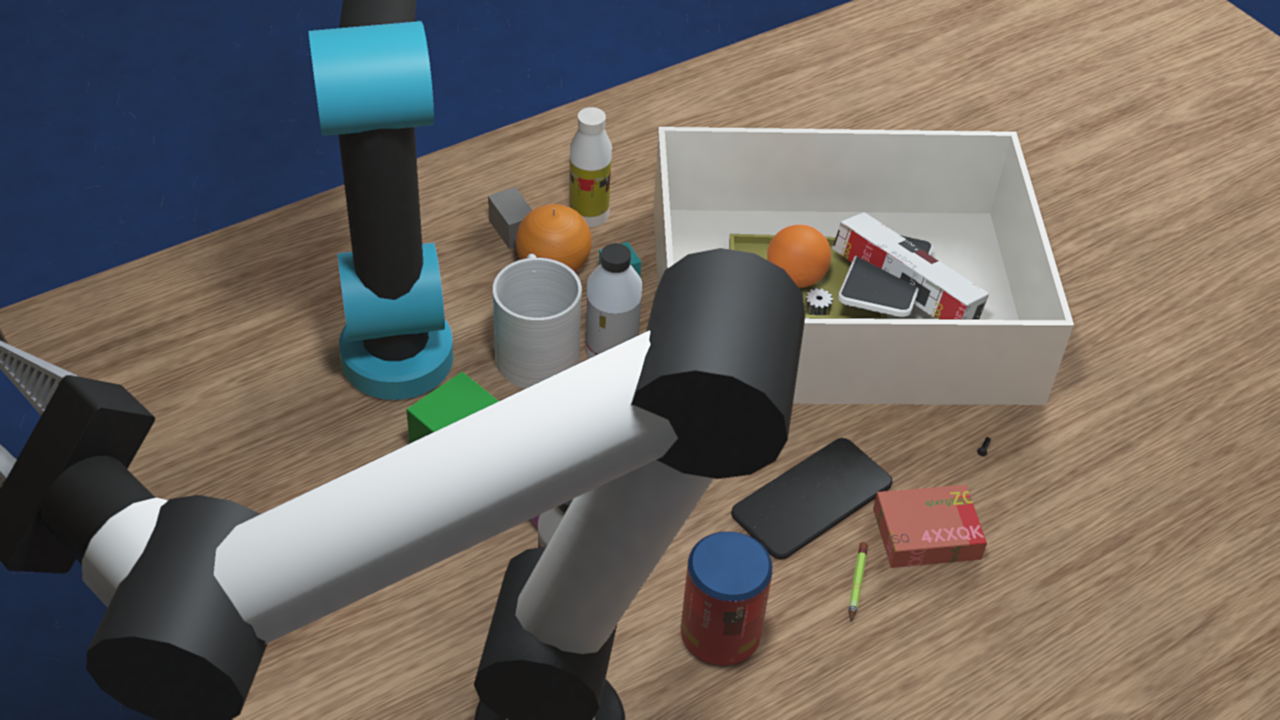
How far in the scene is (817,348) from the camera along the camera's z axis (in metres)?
1.61

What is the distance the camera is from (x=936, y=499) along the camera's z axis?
155.7 cm

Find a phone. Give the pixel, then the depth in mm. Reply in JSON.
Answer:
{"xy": [811, 498], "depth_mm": 1576}

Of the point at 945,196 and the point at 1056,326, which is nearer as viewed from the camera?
the point at 1056,326

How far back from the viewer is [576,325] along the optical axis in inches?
64.37

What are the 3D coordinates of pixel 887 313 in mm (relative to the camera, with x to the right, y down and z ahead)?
(260, -49, 1692)

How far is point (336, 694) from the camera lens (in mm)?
1414

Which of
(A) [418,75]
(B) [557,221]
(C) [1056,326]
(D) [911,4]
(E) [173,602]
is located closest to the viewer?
(E) [173,602]

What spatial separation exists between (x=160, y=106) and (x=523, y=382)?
1.64 meters

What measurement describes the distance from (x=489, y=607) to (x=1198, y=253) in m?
0.93

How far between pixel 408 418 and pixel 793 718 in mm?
472

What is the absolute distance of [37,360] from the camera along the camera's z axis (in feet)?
3.67

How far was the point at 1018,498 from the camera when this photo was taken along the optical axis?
1598 millimetres

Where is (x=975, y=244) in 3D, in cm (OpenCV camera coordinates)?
(38.4, -13.2, 184.4)

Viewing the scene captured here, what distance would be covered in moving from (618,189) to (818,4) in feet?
5.24

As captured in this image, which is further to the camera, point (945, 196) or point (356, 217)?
point (945, 196)

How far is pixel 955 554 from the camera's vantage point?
5.023 ft

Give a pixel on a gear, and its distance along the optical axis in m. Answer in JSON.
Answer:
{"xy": [818, 302], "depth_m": 1.739}

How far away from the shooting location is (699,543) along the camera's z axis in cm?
140.7
